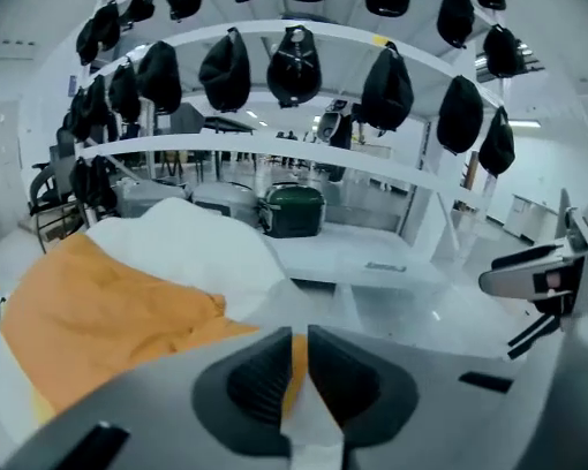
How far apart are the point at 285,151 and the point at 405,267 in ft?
2.046

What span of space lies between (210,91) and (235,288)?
0.523 m

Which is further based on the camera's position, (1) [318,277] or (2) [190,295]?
(1) [318,277]

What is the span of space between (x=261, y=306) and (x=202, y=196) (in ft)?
2.373

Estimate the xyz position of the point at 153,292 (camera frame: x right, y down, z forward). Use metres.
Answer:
(-0.279, 0.110, 0.281)

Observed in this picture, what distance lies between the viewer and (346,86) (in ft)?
2.439

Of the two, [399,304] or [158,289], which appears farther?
[399,304]

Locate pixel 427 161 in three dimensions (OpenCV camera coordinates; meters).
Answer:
(0.849, -0.481, 0.906)

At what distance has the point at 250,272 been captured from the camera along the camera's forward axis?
13.06 inches

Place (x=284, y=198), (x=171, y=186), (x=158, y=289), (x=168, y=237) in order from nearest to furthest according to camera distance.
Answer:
1. (x=158, y=289)
2. (x=168, y=237)
3. (x=284, y=198)
4. (x=171, y=186)

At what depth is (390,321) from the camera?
63.2 centimetres

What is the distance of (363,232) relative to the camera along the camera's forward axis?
3.639 feet

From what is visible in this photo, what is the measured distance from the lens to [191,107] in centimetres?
133.4

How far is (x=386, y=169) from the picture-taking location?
1.622ft

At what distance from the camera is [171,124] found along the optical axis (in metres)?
1.431

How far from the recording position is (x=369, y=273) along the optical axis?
640mm

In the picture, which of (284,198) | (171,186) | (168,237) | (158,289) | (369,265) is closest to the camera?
(158,289)

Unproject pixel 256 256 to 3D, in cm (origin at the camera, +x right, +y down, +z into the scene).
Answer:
(-7.6, 4.3, 34.5)

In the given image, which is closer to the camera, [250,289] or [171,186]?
[250,289]

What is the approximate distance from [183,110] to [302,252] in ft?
5.950

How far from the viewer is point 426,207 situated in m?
0.960

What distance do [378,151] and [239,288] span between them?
130.59 inches

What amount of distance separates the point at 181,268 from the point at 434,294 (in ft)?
3.354
